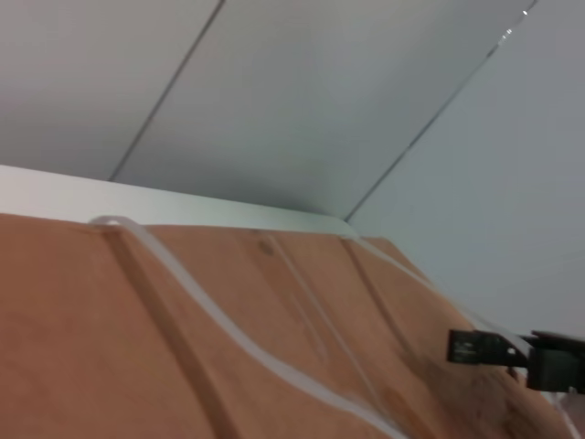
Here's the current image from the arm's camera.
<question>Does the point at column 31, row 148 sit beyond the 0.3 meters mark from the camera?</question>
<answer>yes</answer>
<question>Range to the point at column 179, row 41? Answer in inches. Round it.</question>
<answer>about 23 inches</answer>
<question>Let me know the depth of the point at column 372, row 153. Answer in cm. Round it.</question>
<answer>about 85 centimeters</answer>
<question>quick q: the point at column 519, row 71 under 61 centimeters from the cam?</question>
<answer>no</answer>
